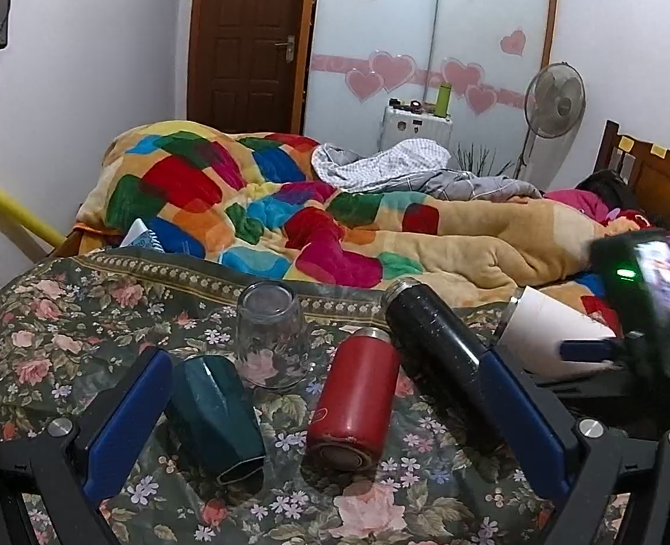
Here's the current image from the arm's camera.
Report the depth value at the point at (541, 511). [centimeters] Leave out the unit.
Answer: 23.3
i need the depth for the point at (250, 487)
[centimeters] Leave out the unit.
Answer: 25.1
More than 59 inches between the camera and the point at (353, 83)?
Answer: Yep.
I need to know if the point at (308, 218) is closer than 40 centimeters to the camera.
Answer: Nope.
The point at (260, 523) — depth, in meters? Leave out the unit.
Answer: 0.226
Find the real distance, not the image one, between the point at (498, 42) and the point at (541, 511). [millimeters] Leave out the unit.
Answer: 2382
